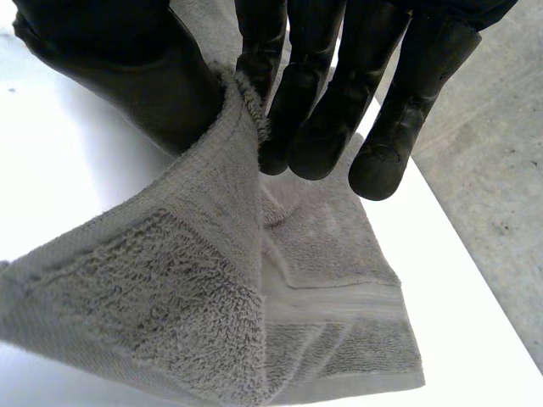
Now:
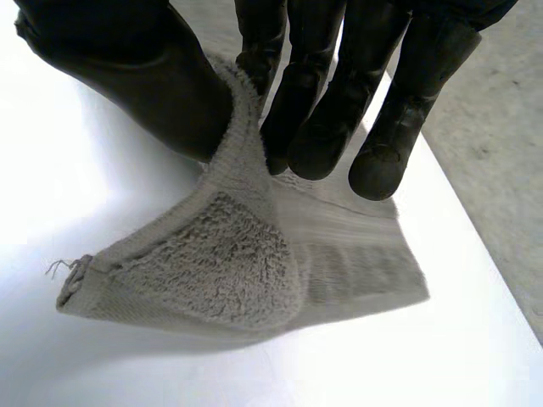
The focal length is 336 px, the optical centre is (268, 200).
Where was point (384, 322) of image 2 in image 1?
out of view
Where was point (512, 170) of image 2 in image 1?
[537, 249]
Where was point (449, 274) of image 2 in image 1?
[478, 362]
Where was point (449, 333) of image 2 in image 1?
out of view
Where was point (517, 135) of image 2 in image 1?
[539, 214]
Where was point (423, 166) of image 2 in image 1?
[444, 241]
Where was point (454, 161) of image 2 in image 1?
[474, 235]
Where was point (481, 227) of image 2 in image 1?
[507, 305]
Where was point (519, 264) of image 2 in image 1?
out of view
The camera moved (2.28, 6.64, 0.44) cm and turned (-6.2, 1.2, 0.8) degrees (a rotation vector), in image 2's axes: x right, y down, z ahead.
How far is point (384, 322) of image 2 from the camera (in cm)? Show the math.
Match in image 1: out of view, so can't triangulate
Depth by eye ≈ 40.0 cm
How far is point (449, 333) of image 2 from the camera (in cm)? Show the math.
Match in image 1: out of view, so can't triangulate
Depth by eye ≈ 45.5 cm
